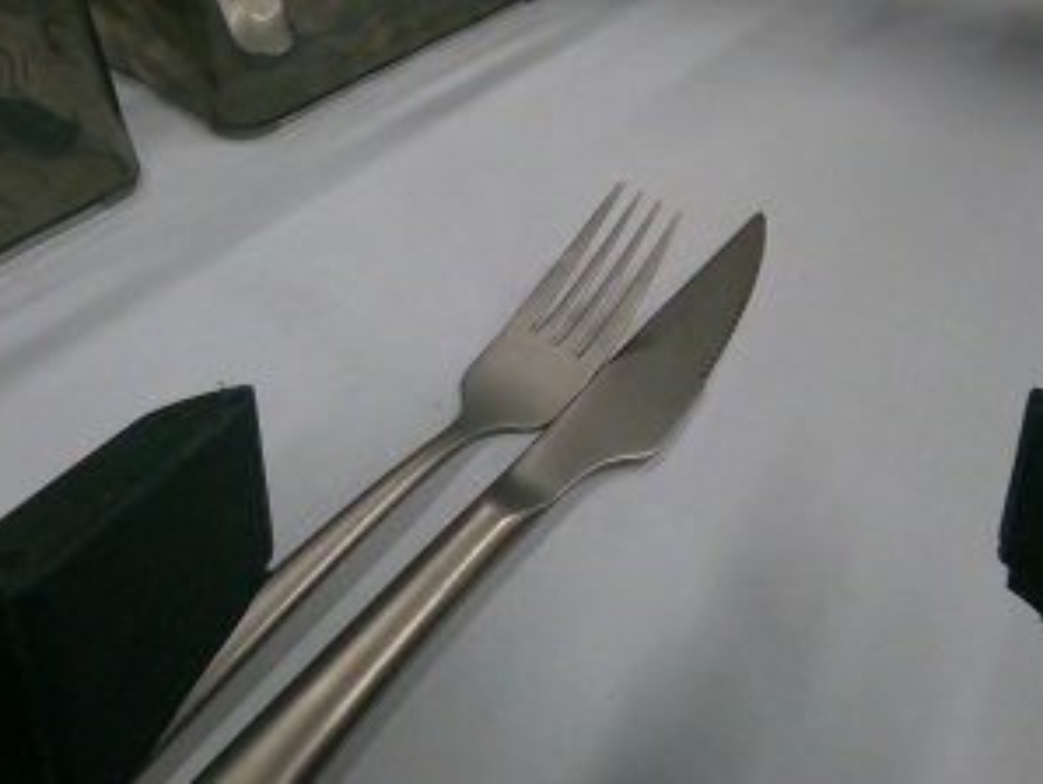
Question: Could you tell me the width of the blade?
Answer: I'd estimate 0.8 in.

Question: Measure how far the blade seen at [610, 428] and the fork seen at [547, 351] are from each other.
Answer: ~1.0 in

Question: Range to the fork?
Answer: 6.8 in, roughly.

